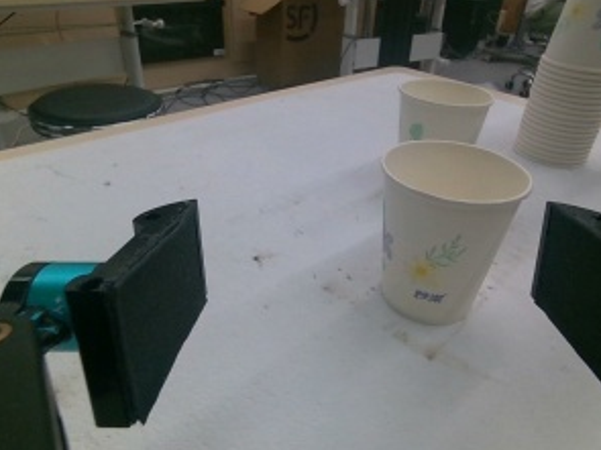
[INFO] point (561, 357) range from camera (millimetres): 217
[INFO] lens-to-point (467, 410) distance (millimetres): 192
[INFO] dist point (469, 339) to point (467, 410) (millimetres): 45
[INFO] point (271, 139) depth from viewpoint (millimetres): 449
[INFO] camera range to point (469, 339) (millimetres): 228
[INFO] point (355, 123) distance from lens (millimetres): 498
